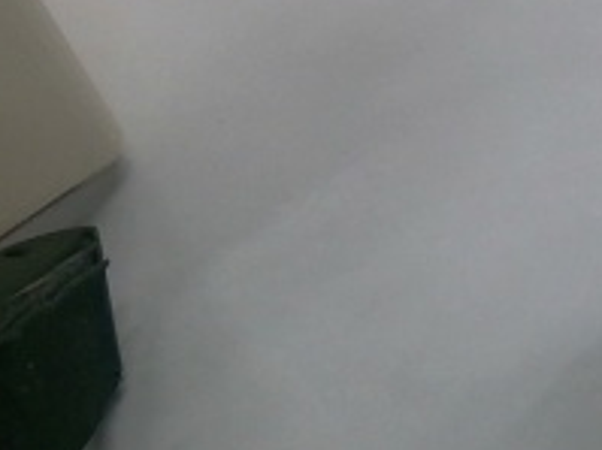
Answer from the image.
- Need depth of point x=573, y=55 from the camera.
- 11.6 cm.
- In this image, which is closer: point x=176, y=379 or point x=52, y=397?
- Point x=52, y=397.
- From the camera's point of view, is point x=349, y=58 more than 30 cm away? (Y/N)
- N.
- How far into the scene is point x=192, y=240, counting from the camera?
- 10.6 cm.
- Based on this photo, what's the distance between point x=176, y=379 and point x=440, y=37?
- 7.5 cm.
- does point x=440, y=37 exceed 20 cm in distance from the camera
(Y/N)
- N.
